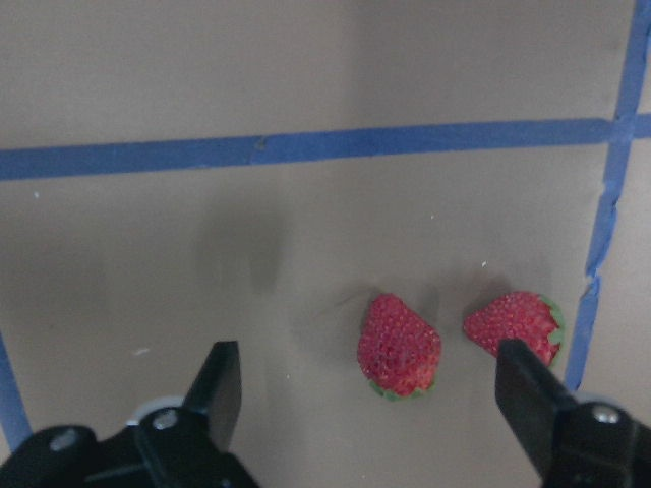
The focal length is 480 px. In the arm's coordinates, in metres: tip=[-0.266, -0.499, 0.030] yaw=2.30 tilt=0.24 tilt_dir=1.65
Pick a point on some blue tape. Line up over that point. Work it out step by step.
Blue tape: at (625, 122)
Where the gripper would land: (348, 313)
Error right in the image ≈ 0.110 m
Error up in the image ≈ 0.069 m
Image right, in the arm's axes = (cos(yaw), sin(yaw)) = (cos(2.30), sin(2.30)) = (-0.666, 0.746)
Image up, in the arm's axes = (-sin(yaw), cos(yaw)) = (-0.746, -0.666)
Move = error right · image right + error up · image up = 0.110 · (-0.666, 0.746) + 0.069 · (-0.746, -0.666) = (-0.125, 0.036) m
New position = tip + move = (-0.266, -0.499) + (-0.125, 0.036) = (-0.391, -0.463) m
Distance to move = √((-0.125)² + 0.036²) = 0.130 m
Lined up before moving (within 0.02 m)? 0.130 ≥ 0.02, so no
